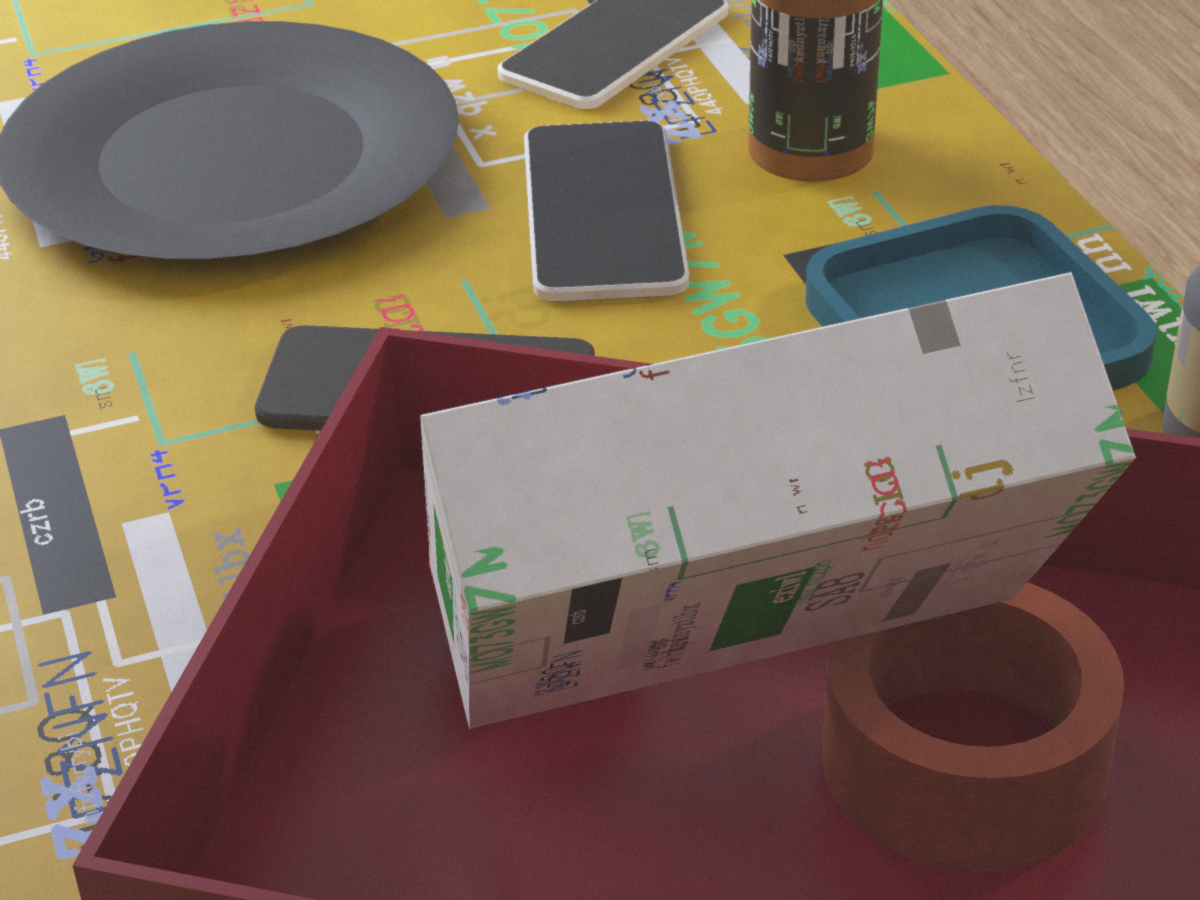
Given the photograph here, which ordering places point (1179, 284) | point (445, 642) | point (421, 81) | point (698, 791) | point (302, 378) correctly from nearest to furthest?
point (698, 791) → point (445, 642) → point (302, 378) → point (421, 81) → point (1179, 284)

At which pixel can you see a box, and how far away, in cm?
(764, 495), 65.7 cm

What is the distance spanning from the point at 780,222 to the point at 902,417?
467 millimetres

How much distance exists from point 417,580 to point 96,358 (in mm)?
229

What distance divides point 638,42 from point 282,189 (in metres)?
0.234

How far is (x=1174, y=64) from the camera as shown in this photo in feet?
8.841

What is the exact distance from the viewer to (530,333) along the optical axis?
105.2 cm

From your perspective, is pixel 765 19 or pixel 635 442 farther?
pixel 765 19

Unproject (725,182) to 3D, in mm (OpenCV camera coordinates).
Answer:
(65, -138, 1153)

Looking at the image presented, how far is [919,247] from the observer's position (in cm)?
108.8

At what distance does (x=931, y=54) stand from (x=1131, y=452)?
0.628 m

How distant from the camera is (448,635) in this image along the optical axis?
0.793m

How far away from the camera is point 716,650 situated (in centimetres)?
77.5

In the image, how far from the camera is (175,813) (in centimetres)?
77.0

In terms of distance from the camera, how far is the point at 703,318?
105.8cm

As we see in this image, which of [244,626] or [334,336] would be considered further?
[334,336]

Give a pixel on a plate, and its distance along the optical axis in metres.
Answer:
(227, 139), 1.189 metres

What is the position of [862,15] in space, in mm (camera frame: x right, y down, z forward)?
(130, -215, 1099)

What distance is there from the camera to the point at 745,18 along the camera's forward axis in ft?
4.238
